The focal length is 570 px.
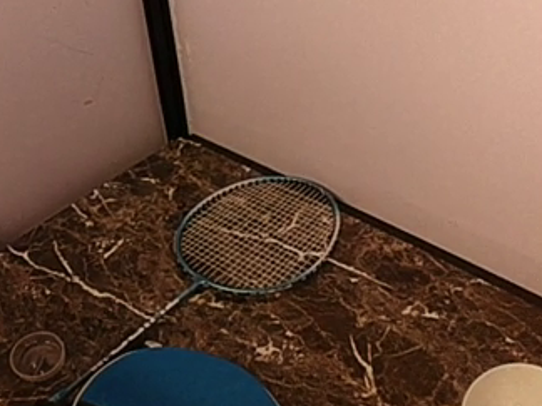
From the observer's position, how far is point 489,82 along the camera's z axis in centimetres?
58.4

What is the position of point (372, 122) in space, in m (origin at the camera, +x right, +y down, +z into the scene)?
(0.130, -0.101, 0.723)

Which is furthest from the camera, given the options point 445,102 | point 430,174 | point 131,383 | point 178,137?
point 178,137

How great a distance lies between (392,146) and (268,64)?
211 mm

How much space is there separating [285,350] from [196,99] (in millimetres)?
488

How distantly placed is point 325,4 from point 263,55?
0.474ft

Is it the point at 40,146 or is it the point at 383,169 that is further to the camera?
the point at 40,146

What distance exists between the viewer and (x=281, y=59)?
76.7 centimetres

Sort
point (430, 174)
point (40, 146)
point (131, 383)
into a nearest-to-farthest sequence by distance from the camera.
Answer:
1. point (131, 383)
2. point (430, 174)
3. point (40, 146)

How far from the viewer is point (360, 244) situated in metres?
0.74

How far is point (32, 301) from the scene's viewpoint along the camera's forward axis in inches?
26.45

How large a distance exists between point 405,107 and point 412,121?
0.02 m

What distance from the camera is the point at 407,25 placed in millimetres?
615

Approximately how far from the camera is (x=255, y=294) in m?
0.67

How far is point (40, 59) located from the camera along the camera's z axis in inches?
29.47

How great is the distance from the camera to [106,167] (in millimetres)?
930

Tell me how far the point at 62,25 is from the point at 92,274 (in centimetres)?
35.8

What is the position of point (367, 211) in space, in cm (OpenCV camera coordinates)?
(13.6, 1.2, 80.8)

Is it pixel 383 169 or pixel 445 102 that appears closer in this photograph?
pixel 445 102

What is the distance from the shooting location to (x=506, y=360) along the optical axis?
1.906 ft

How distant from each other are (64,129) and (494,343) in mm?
667

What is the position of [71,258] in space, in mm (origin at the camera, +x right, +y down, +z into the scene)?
(-267, 76, 735)
